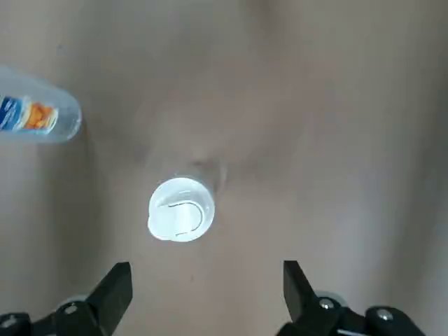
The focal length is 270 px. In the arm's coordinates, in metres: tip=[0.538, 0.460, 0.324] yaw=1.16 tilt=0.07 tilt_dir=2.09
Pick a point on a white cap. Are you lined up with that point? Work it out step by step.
White cap: at (181, 210)
Where the gripper would land: (211, 226)
Offset right in the image ~ -0.023 m
Offset up in the image ~ 0.018 m
Image right, in the arm's axes = (cos(yaw), sin(yaw)) = (cos(1.16), sin(1.16)) = (0.399, 0.917)
Image up, in the arm's axes = (-sin(yaw), cos(yaw)) = (-0.917, 0.399)
Move = offset right * image right + offset up * image up = -0.023 * (0.399, 0.917) + 0.018 * (-0.917, 0.399) = (-0.026, -0.014) m
Goal = tip + move = (0.538, 0.460) + (-0.026, -0.014) = (0.512, 0.446) m
Distance to move = sqrt((-0.026)**2 + (-0.014)**2) = 0.030 m
Lined up (within 0.02 m)? 0.030 >= 0.02, so no
